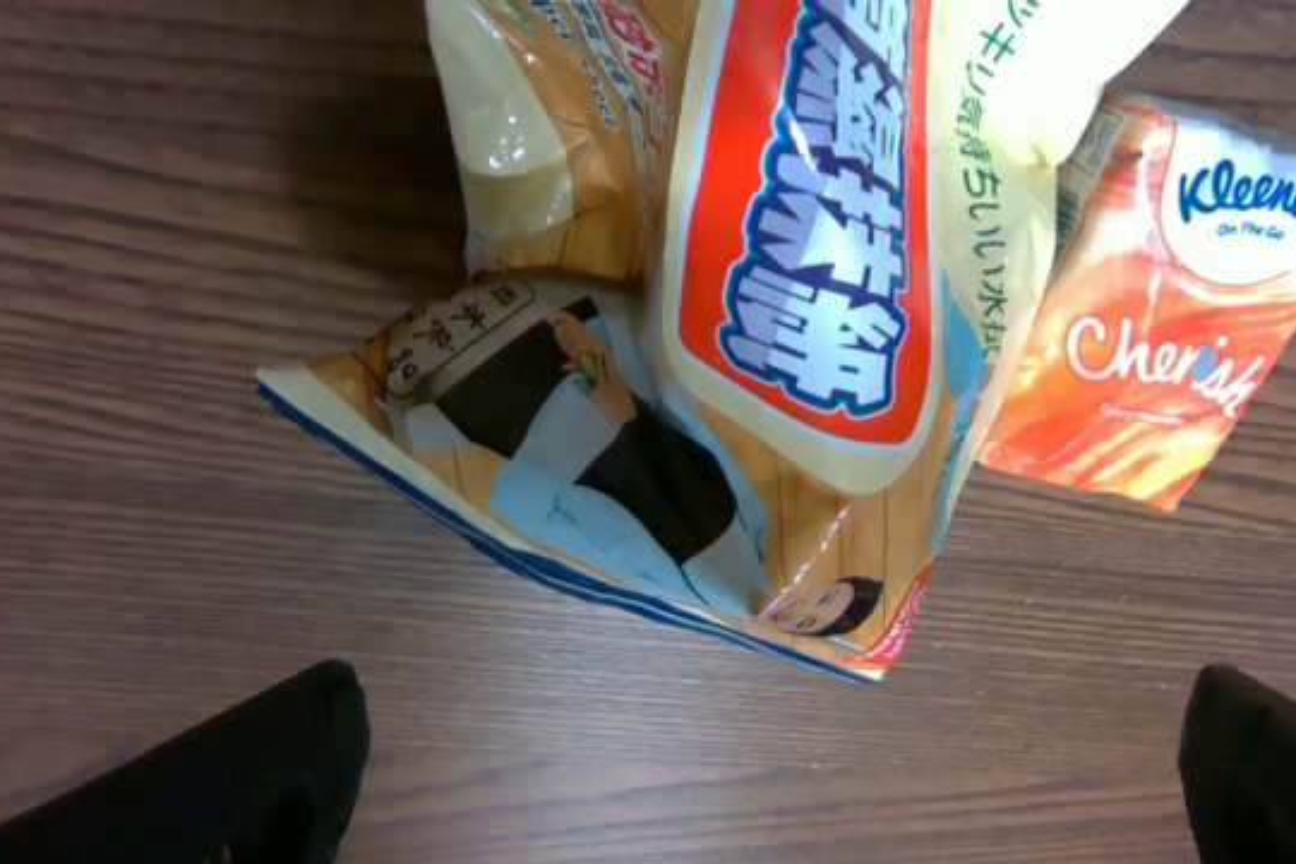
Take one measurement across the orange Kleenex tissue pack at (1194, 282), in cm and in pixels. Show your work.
Actual size: about 7.2 cm
Edges: (1128, 498), (1242, 131)
Apparent size = sqrt((1242 - 1128)^2 + (498 - 131)^2) = 384 px
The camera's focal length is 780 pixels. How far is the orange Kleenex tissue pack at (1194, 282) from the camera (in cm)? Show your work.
Distance = focal length * actual size / apparent size = 780 * 7.2 / 384 = 14.6 cm
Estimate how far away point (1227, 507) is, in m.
0.206
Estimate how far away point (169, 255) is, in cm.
14.6
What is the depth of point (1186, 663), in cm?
23.8
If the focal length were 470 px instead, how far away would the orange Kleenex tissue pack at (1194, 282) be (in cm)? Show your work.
Distance = focal length * actual size / apparent size = 470 * 7.2 / 384 = 8.8 cm
